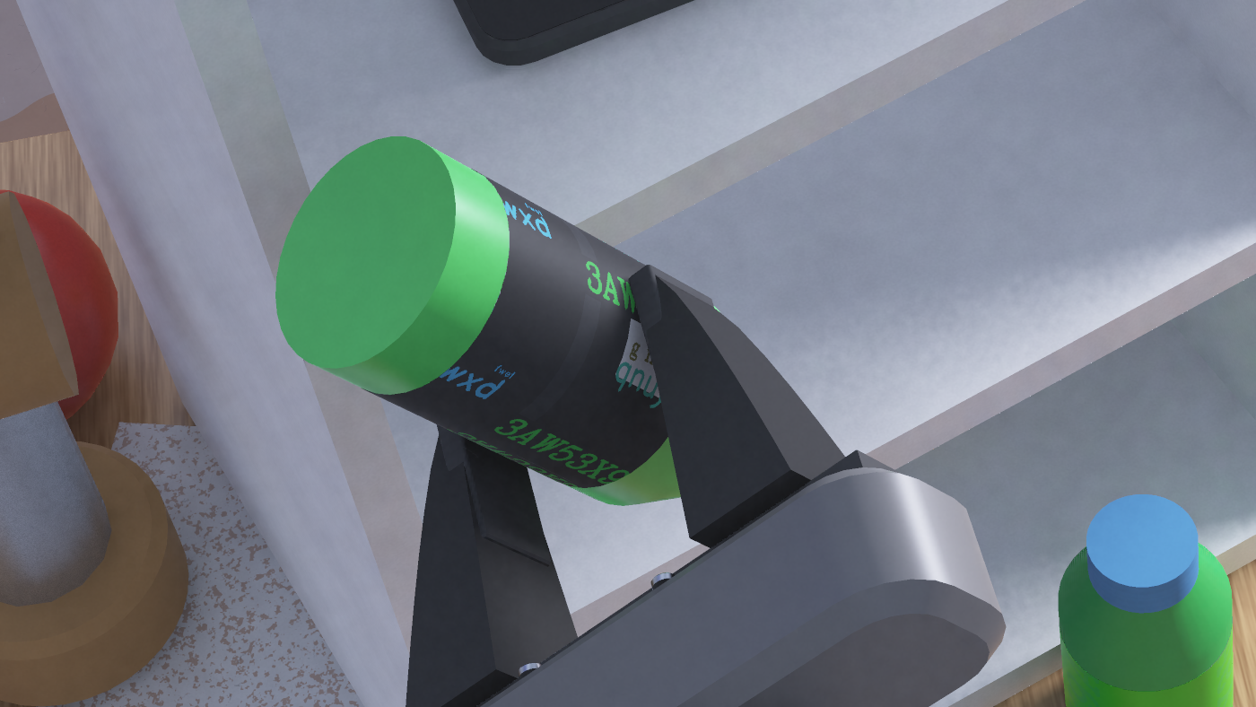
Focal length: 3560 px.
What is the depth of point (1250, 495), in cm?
106.2
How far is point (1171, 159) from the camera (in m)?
0.962
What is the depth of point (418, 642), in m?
0.698
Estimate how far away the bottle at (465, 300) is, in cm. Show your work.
Real size ≈ 7.9 cm
Endpoints: (295, 218), (658, 394)
Size in the image = √((658 − 295)² + (394 − 218)²) = 403 px
Depth = focal length × real size / size in the image = 3560 × 7.9 / 403 = 69.8 cm
